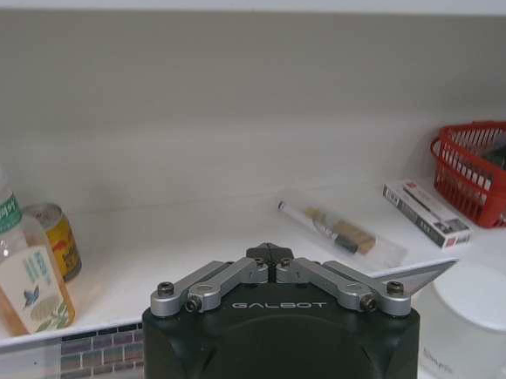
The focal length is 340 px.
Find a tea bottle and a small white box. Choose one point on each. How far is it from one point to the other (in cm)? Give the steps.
Tea bottle: pixel (5, 261), depth ≈ 29.6 cm
Small white box: pixel (426, 213), depth ≈ 54.4 cm
Gap across the image ≈ 49.2 cm
Depth gap = 54.4 - 29.6 = 24.8 cm
Straight-line distance = √(gap across the image² + depth gap²) = √(49.2² + 24.8²) = 55.1 cm
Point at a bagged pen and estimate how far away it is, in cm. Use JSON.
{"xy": [337, 232], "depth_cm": 50.7}
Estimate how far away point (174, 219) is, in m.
0.540
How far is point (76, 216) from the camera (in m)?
0.536
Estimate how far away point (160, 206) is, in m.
0.566
